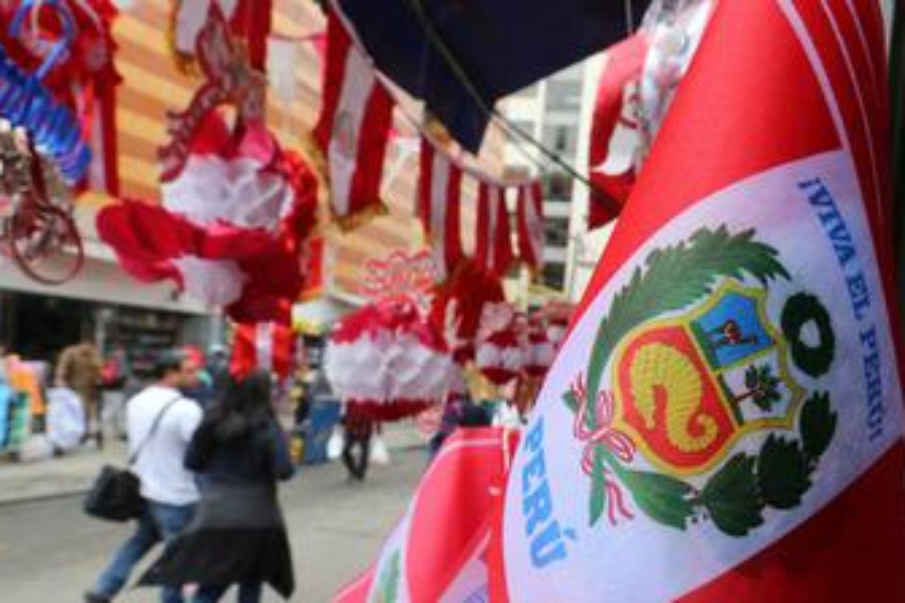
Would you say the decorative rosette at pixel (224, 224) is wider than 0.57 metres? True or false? false
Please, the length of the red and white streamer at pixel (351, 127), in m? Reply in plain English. The longest visible dimension of the red and white streamer at pixel (351, 127) is 0.27 metres.
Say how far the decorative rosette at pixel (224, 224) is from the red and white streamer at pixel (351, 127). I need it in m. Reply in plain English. The distance separating the decorative rosette at pixel (224, 224) and the red and white streamer at pixel (351, 127) is roughly 0.22 metres.
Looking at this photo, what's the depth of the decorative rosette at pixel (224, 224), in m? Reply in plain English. From the look of it, the decorative rosette at pixel (224, 224) is 1.60 metres from the camera.
